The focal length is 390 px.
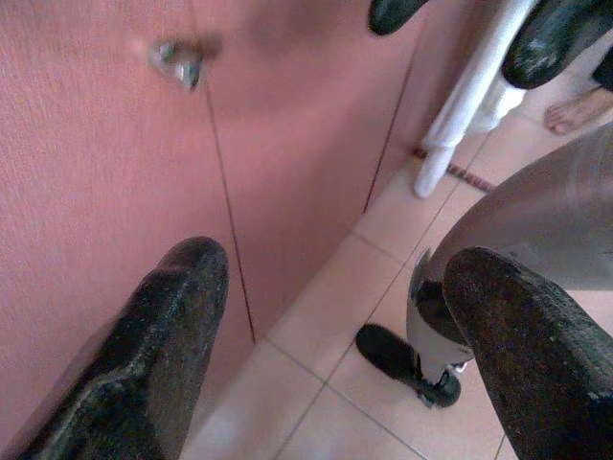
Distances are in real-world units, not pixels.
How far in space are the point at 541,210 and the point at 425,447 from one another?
0.595 metres

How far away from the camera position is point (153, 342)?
62 mm

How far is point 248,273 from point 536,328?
422 millimetres

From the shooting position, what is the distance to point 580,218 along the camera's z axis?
22.1 centimetres

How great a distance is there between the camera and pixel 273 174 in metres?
0.381

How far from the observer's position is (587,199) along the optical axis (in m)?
0.216

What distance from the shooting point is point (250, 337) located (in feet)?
2.077

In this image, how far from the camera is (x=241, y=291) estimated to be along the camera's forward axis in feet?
1.590

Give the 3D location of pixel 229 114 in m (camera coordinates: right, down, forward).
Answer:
(-0.056, -0.079, 0.270)

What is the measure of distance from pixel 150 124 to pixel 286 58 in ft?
0.395

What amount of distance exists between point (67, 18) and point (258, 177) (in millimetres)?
215

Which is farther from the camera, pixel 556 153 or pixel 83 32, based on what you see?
pixel 556 153

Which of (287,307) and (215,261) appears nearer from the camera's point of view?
(215,261)

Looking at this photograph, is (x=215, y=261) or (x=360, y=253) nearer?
(x=215, y=261)

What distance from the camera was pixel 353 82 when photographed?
41.0cm

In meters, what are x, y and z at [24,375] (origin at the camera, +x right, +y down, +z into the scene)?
(-0.181, 0.094, 0.245)

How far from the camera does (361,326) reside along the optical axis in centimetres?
78.4

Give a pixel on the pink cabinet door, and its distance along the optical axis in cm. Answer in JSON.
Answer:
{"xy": [96, 172], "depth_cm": 20.5}
